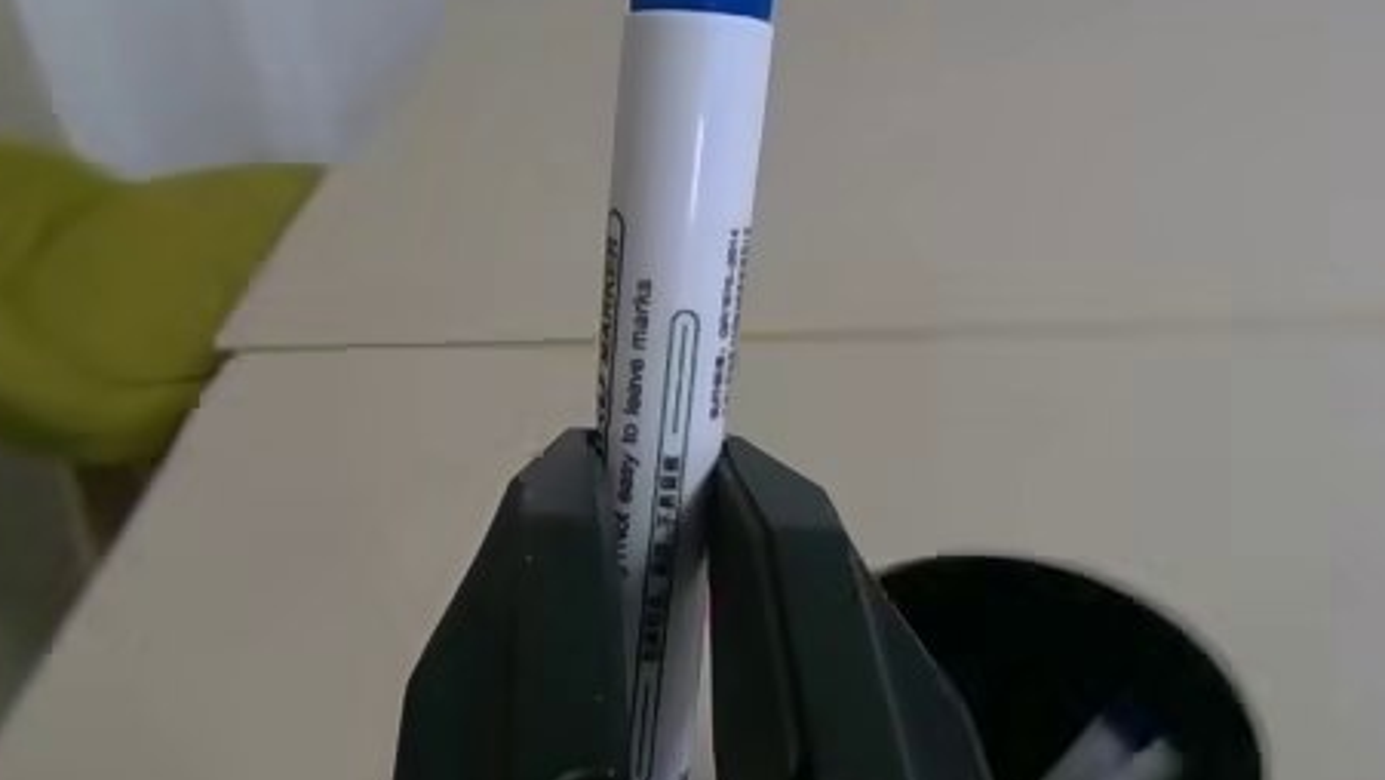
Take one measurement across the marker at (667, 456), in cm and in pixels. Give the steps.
Physical size ≈ 1.2 cm
Endpoints: (599, 449), (715, 462)
Apparent size = √((715 − 599)² + (462 − 449)²) = 117 px
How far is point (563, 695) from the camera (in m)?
0.085
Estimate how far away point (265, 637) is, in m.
0.431
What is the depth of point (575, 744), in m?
0.081
